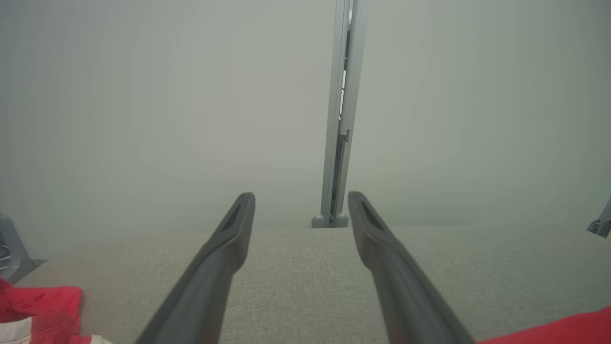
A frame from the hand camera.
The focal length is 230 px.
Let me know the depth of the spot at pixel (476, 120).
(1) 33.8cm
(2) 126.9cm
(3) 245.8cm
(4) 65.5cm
4
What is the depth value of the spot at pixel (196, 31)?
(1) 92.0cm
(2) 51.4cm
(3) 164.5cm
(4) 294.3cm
2
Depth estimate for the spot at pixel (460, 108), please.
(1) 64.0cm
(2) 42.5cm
1
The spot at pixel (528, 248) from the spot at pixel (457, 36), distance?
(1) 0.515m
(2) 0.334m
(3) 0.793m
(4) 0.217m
1
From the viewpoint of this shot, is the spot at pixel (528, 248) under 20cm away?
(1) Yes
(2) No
2
